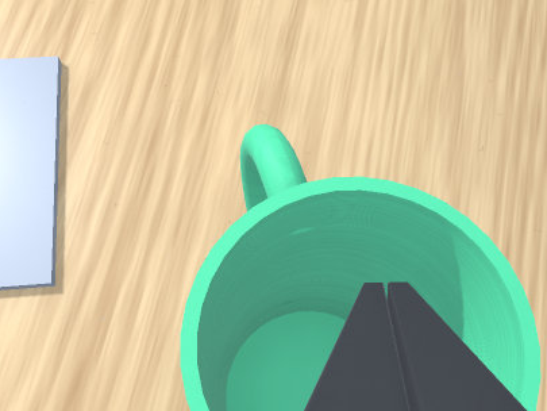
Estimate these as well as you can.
Estimate the camera's range to the mug at x=311, y=292. (in inches) Return JSON.
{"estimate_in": 7.7}

Kindly provide the distance between the surface at x=507, y=10 and the mug at x=311, y=292. (in inches) Return JSON.
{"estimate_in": 7.0}

i need the depth for the surface at x=351, y=30
(in inches) Return JSON.
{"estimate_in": 10.9}

how far is it the surface at x=218, y=121 to the surface at x=104, y=283
(in inches) Return JSON.
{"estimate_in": 3.2}

Estimate the distance between the camera and the surface at x=99, y=88. (in inches) Return JSON.
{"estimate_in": 10.3}

Depth ordering question: the surface at x=104, y=283 in front of the surface at x=15, y=50 relative to the camera? Return JSON.
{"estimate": true}

I'm wondering how far the surface at x=15, y=50 is from the surface at x=351, y=30. (in inches) Return JSON.
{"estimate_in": 5.8}

Camera-to-surface at x=208, y=6 range in inches? Return JSON.
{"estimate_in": 11.0}

